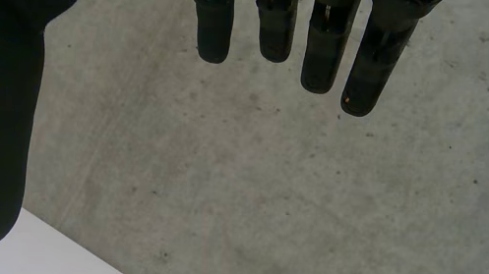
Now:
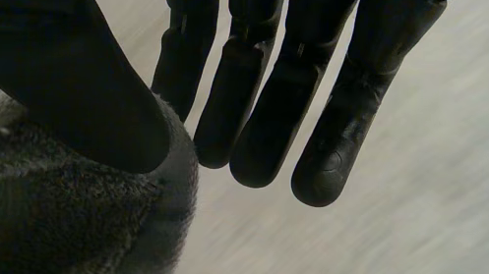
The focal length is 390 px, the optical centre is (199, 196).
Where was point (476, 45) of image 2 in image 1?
out of view
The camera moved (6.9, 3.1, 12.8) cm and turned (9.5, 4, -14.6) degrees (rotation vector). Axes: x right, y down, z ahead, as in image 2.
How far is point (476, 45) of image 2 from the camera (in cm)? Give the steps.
Same point in image 1: out of view, so can't triangulate
Estimated depth: about 51.2 cm
